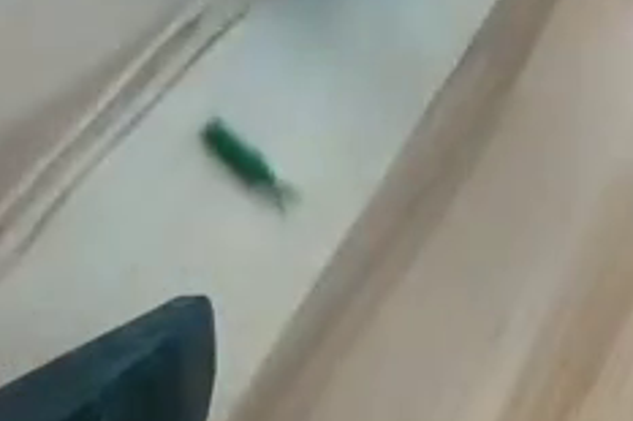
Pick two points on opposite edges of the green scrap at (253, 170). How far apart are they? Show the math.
Real size ~ 1.8 cm
Opposite edges: (204, 128), (291, 202)
Size in the image = sqrt((291 - 204)**2 + (202 - 128)**2) = 114 px
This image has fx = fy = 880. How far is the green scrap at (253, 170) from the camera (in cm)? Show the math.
Distance = focal length * real size / size in the image = 880 * 1.8 / 114 = 13.9 cm
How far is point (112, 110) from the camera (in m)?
0.130
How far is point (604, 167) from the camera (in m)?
0.193
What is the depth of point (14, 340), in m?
0.115
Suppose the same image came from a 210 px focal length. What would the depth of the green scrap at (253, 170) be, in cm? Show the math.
Distance = focal length * real size / size in the image = 210 * 1.8 / 114 = 3.3 cm
